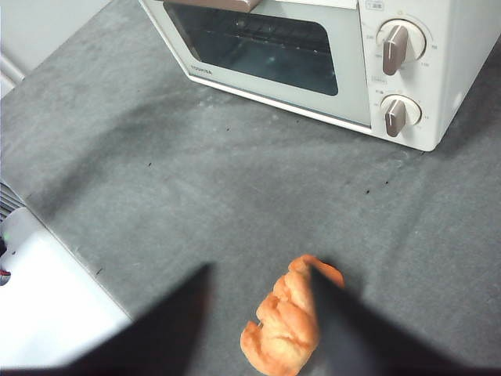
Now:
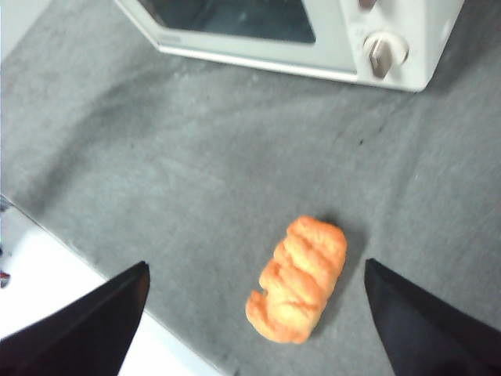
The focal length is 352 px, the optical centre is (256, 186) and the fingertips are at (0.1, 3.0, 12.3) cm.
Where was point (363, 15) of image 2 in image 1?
[385, 77]
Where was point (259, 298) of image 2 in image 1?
[254, 329]
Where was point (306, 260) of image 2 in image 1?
[304, 298]
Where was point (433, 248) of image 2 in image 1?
[425, 303]
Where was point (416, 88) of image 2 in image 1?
[425, 148]
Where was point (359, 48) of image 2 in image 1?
[377, 105]
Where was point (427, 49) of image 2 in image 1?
[439, 115]
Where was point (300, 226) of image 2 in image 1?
[302, 264]
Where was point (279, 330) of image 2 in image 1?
[270, 364]
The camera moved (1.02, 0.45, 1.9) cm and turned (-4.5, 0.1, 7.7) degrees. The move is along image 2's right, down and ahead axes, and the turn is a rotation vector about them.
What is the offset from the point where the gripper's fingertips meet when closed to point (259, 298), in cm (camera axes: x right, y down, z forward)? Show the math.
Same point in image 1: (254, 329)
Lens distortion: small
With the camera's turn undone = (254, 329) rotated by (4.5, -0.1, -7.7) degrees = (270, 297)
Disparity in x = 270 - 259 = 11 px
Pixels from centre = 270 - 256 = 14 px
Depth = (focal length * move right - pixels from centre * move ahead) / disparity = (352 * 1.02 - 14 * 1.9) / 11 = (359.04 - 26.6) / 11 = 332.44 / 11 = 30.2 cm
Right of the camera = (x - centre x) * depth / focal length = (259 - 256) * 30.2 / 352 = 0.3 cm
Down from the camera = (y - centre y) * depth / focal length = (298 - 186) * 30.2 / 352 = 9.6 cm
From the fingertips = (right, down, depth) - fingertips = (0.3, 9.6, 30.2) - (0.1, 3.0, 12.3) = (0.2, 6.6, 17.9) cm
Between the fingers? no
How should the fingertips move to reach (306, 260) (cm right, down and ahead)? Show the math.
Same point in image 1: (304, 298)
Lens distortion: small
With the camera's turn undone = (304, 298) rotated by (4.5, -0.1, -7.7) degrees = (315, 261)
Disparity in x = 315 - 306 = 9 px, too small to triangulate
Depth by eye: about 28.4 cm
Right of the camera = (x - centre x) * depth / focal length = (306 - 256) * 28.4 / 352 = 4.0 cm
Down from the camera = (y - centre y) * depth / focal length = (260 - 186) * 28.4 / 352 = 6.0 cm
From the fingertips = (right, down, depth) - fingertips = (4.0, 6.0, 28.4) - (0.1, 3.0, 12.3) = (3.9, 3.0, 16.1) cm
Between the fingers? no
